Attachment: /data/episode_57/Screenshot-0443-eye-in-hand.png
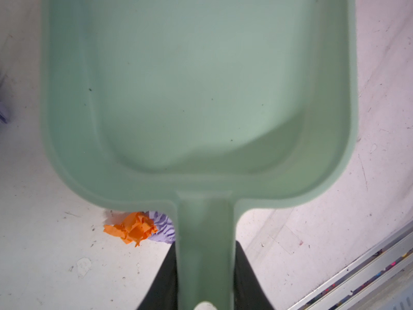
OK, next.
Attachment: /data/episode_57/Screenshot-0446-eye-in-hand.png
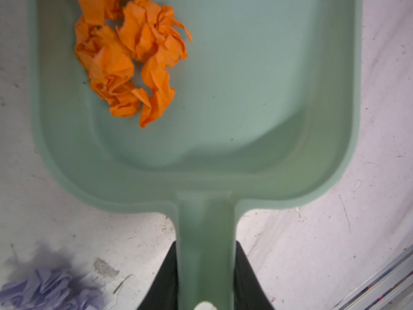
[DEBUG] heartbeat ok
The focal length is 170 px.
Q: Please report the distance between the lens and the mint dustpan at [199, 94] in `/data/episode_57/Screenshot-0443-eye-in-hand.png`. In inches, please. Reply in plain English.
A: It's about 3.9 in away.
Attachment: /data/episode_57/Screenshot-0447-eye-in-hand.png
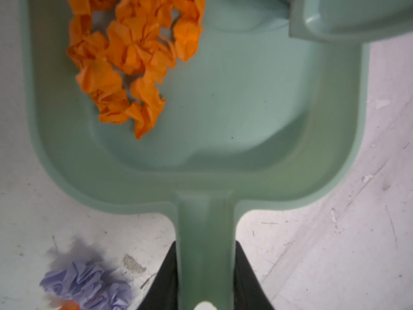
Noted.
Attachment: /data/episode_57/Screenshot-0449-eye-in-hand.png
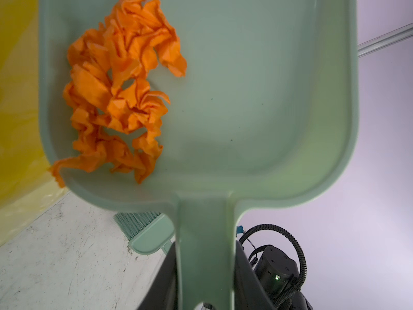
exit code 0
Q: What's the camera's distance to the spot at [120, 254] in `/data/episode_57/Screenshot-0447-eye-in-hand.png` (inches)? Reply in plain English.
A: The camera is 4.7 in from the spot at [120, 254] in `/data/episode_57/Screenshot-0447-eye-in-hand.png`.
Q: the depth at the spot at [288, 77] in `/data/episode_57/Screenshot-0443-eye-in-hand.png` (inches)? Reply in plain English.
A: It's about 3.9 in away.
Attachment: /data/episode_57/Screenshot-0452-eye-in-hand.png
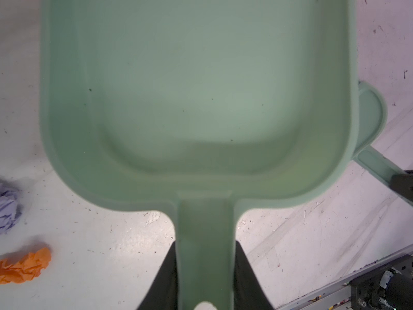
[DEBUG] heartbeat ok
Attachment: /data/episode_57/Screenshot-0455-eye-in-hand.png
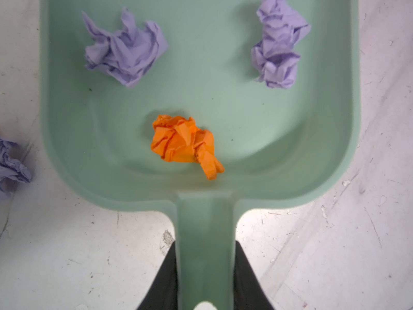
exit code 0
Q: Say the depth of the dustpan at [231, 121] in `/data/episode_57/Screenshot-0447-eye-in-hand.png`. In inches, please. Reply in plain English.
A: About 3.9 in from the camera.
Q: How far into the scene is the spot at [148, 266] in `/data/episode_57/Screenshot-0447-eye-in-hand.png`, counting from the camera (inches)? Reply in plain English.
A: Around 4.9 in.
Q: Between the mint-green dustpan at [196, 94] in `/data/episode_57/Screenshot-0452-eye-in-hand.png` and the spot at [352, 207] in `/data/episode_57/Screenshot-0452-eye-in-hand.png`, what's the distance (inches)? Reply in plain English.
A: Around 15.4 in, point to point.
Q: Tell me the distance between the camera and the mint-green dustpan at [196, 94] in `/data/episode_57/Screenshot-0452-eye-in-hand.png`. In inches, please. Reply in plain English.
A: Depth: 3.9 in.
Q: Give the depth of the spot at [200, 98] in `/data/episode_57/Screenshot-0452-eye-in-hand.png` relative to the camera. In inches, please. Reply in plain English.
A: Roughly 3.9 in from the viewpoint.
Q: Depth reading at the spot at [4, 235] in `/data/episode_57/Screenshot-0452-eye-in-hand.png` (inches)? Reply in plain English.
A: 6.6 in from the camera.
